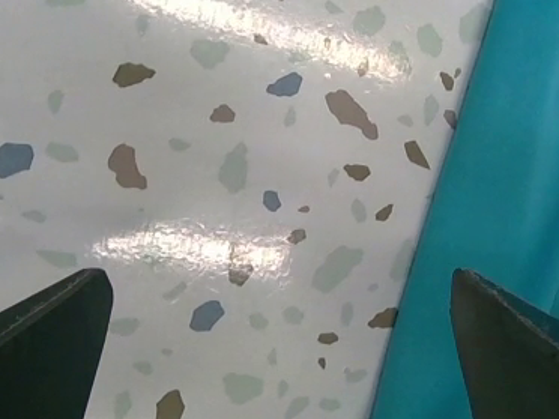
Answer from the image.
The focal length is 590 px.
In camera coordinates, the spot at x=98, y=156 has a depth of 23cm.
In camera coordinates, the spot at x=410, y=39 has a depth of 26cm.
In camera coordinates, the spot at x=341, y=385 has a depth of 29cm.
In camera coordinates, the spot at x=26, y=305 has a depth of 12cm.
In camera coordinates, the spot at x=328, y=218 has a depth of 26cm.
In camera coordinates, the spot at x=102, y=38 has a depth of 22cm.
